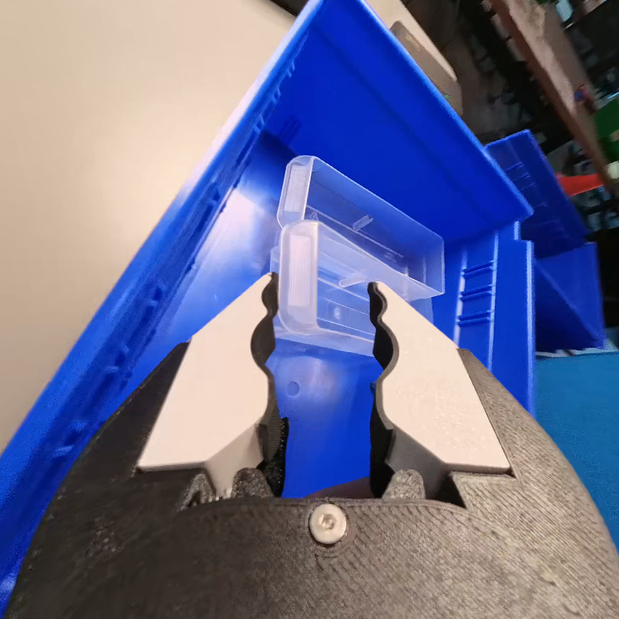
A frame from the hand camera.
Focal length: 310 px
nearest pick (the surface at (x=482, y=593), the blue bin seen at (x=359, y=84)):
The surface at (x=482, y=593).
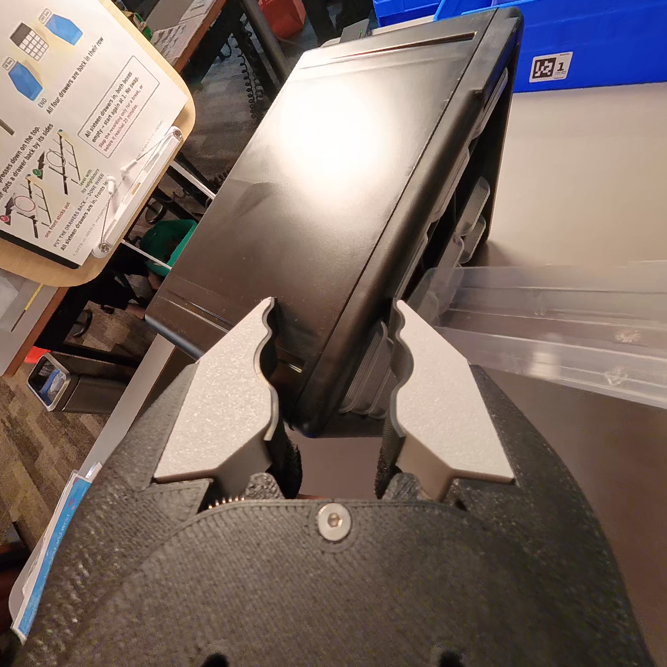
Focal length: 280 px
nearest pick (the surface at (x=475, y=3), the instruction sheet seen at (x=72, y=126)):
The instruction sheet seen at (x=72, y=126).
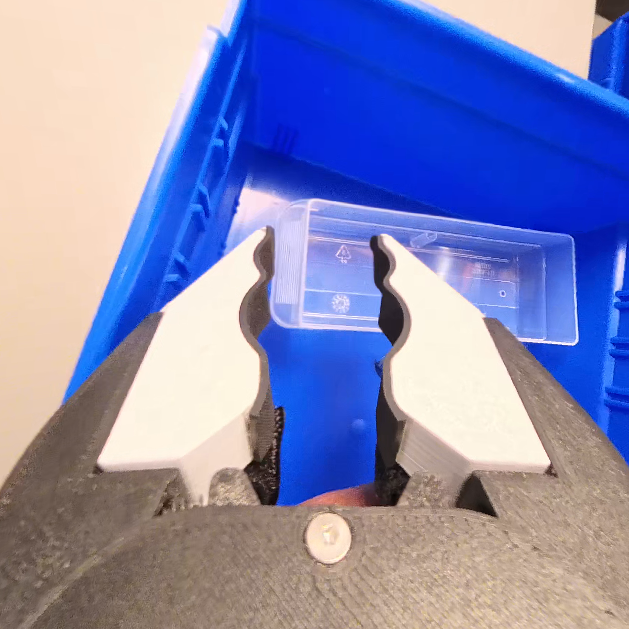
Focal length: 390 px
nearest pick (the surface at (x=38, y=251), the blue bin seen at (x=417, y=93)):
The blue bin seen at (x=417, y=93).
